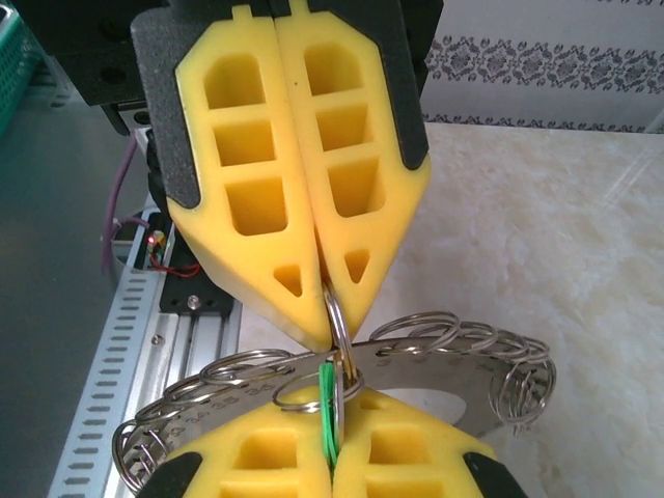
<question>Is the point at 520,264 less than 30 inches out from the lens? (Y/N)</question>
<answer>Y</answer>
<question>More than 1 inch between the camera and the green tag @ 330,399? (Y/N)</question>
<answer>Y</answer>
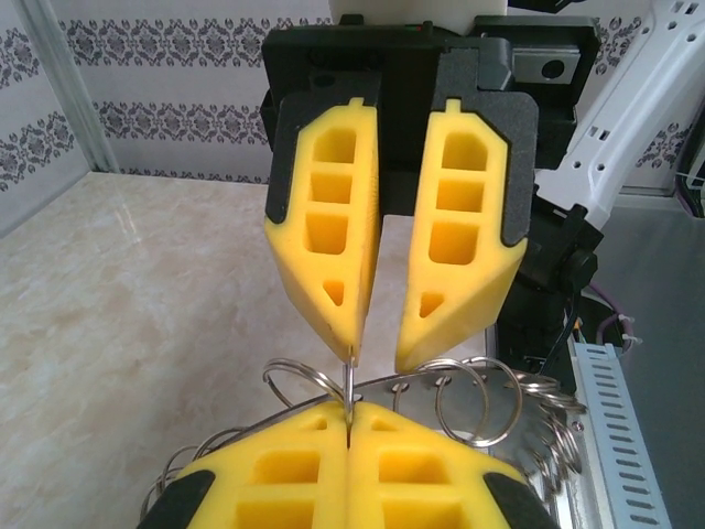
<question>Is the point at 335,164 less than 8 inches out from the lens? (Y/N)</question>
<answer>Y</answer>
<question>More than 20 inches between the camera and the point at 185,422? (Y/N)</question>
<answer>N</answer>
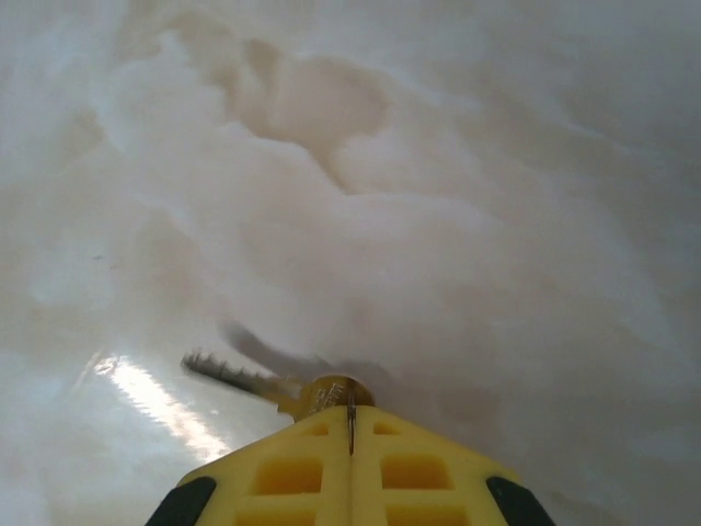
<question>Is the key @ 329,392 less than 1.5 inches out from the lens? (Y/N)</question>
<answer>N</answer>
<question>More than 8.5 inches between the camera and the point at 135,122? (Y/N)</question>
<answer>N</answer>
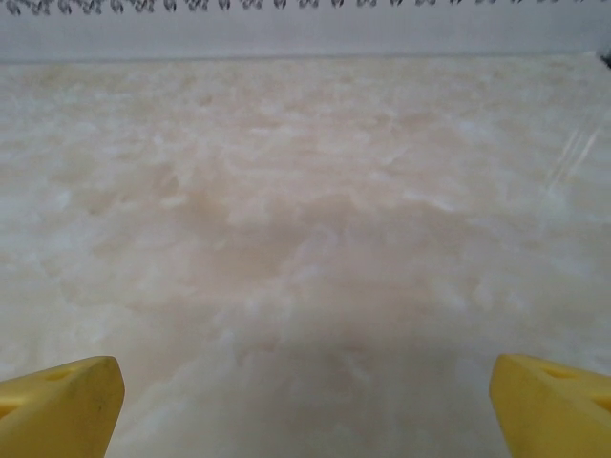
<question>Is the patterned wall @ 305,29 less than 10 inches out from the lens? (Y/N)</question>
<answer>N</answer>
<question>More than 20 inches between the camera and the point at 232,254? (Y/N)</question>
<answer>N</answer>
